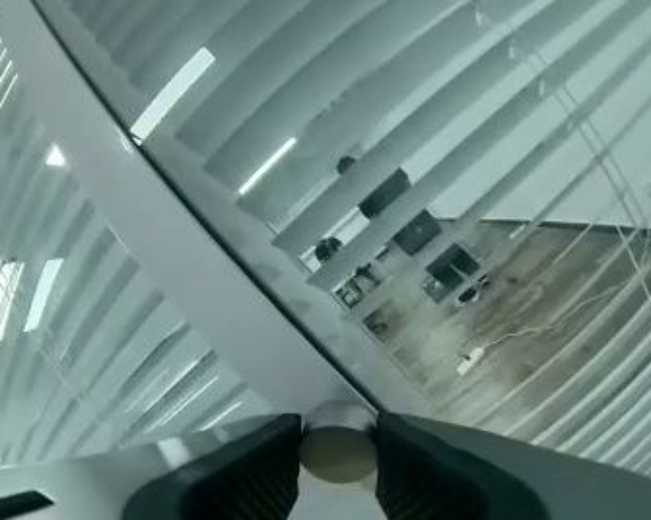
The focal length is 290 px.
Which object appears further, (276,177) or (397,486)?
(276,177)

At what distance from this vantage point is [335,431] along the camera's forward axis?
0.098m

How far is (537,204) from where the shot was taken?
0.362 feet

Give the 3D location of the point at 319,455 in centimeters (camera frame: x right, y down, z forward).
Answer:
(-0.3, 7.4, 9.9)

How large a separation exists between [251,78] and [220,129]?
0.026 metres

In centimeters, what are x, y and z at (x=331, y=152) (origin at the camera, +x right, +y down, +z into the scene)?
(0.2, -4.5, 11.9)

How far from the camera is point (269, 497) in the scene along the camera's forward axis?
0.082m

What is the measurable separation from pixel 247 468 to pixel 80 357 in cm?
14.7

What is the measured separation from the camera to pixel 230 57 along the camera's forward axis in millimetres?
109

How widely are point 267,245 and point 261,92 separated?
0.215ft

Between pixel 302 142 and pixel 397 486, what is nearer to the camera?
pixel 397 486

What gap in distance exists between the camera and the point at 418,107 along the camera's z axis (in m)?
0.114

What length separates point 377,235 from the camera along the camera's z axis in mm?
117

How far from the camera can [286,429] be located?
0.307 ft

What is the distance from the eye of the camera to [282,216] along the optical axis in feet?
0.390

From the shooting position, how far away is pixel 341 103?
11.8 centimetres

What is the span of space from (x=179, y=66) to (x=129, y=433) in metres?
0.203

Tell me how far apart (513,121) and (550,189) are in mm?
34

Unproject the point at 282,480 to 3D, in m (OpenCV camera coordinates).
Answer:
(-0.016, 0.080, 0.091)

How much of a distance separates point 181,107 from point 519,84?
0.148 metres
